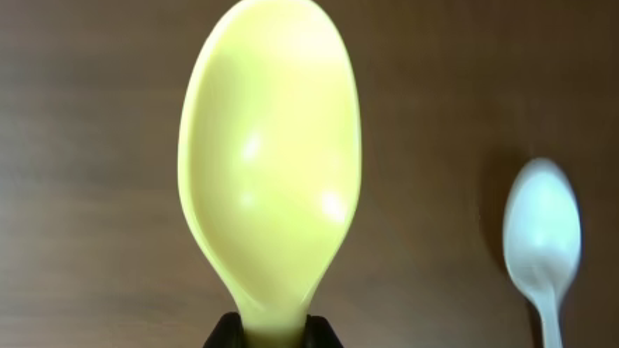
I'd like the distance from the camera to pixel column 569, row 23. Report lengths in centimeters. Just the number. 23.0
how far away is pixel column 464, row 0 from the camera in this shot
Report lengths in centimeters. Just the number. 22.1
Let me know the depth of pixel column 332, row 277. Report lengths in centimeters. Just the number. 20.8
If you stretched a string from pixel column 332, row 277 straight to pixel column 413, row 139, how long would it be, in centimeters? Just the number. 7.4
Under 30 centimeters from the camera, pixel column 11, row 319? yes
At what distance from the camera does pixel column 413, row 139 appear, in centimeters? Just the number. 21.6
